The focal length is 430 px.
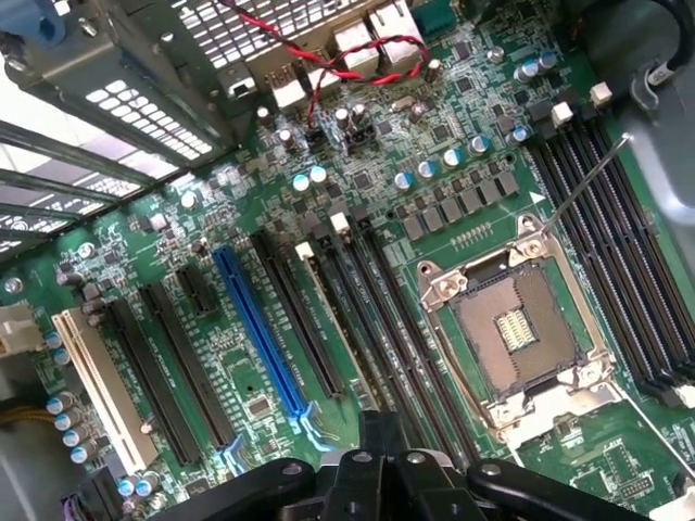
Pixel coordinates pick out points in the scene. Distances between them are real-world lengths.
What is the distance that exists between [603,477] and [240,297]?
0.207 metres

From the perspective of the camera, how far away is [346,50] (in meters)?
0.185

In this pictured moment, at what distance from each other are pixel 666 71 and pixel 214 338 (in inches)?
9.42

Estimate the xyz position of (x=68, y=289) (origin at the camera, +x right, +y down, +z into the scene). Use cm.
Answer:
(-14.3, 1.2, 21.8)

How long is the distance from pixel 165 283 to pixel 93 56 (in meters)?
0.130

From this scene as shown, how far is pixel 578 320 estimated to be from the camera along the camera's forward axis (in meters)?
0.217

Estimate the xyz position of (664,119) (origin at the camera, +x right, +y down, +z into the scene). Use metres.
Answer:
(0.145, -0.067, 0.193)

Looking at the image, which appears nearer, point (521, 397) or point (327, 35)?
point (327, 35)

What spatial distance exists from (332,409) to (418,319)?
0.209 feet

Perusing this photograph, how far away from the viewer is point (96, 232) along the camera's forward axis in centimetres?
21.7

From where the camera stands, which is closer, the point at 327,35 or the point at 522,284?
the point at 327,35

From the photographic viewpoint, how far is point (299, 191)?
0.216m

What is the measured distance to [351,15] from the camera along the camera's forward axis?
0.181 meters

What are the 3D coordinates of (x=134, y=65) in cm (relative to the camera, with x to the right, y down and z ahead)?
(-6.0, -5.6, 11.9)

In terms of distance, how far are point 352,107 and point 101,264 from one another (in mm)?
149

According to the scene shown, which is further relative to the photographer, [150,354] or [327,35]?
[150,354]

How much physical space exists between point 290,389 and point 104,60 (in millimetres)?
154

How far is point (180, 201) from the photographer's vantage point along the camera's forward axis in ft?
0.713

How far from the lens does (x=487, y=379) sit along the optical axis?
216 mm

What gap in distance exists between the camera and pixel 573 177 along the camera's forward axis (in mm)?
210

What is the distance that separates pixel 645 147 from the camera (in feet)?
0.687
